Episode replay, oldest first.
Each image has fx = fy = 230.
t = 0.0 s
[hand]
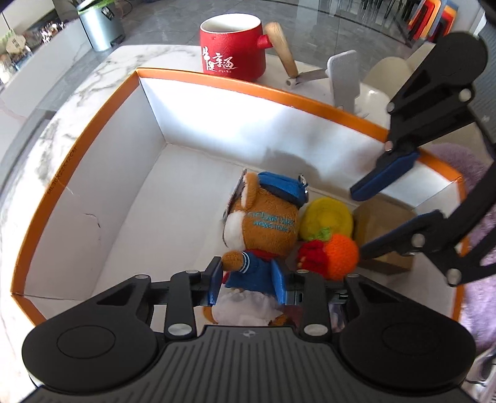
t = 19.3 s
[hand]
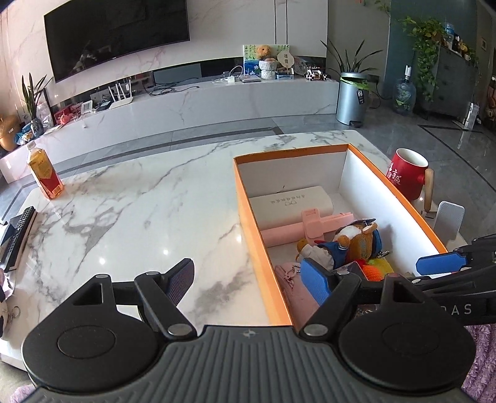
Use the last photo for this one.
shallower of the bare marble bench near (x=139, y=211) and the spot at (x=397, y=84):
The bare marble bench near (x=139, y=211)
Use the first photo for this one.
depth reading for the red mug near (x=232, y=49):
23.0 cm
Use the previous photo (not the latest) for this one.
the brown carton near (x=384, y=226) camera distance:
18.6 cm
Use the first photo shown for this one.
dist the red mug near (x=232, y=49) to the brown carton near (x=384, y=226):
25.6 cm
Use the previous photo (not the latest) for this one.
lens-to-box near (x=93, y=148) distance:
14.1 cm
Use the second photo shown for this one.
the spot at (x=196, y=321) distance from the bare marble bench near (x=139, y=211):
27.1 cm
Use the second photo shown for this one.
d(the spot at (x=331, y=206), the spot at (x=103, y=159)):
171.6 cm
